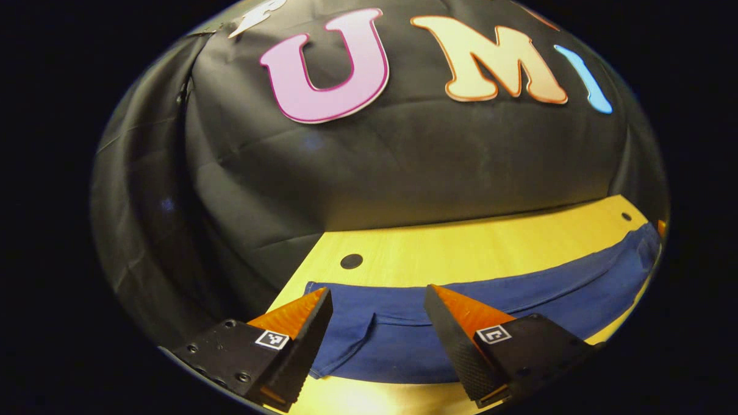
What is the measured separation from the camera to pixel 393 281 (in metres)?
0.346

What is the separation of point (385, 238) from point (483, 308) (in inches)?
16.13

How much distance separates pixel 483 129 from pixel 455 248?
30.4cm

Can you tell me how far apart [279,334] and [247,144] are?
573mm

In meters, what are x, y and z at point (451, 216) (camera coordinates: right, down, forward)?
(0.217, 0.026, 0.495)

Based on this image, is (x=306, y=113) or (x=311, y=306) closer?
(x=311, y=306)

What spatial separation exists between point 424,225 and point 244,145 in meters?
0.577

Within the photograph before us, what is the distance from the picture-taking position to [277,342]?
6.2cm

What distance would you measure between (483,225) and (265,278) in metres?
0.824

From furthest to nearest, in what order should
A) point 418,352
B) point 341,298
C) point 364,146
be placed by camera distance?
point 364,146 → point 341,298 → point 418,352

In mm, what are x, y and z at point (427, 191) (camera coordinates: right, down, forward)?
(141, -44, 469)

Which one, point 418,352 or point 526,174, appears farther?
point 526,174

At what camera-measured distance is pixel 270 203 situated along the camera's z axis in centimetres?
58.1

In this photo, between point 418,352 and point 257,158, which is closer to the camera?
point 418,352

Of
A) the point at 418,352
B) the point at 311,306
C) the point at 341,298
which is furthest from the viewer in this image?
the point at 341,298

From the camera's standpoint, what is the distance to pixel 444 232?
458 mm

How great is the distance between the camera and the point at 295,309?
0.106m

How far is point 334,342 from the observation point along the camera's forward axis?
23.4 centimetres

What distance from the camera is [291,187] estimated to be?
0.528 meters

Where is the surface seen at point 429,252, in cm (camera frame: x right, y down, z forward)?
(12.8, 11.1, 40.4)

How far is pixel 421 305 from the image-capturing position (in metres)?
0.272

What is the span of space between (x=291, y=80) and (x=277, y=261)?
0.735m

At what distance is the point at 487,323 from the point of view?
77 millimetres
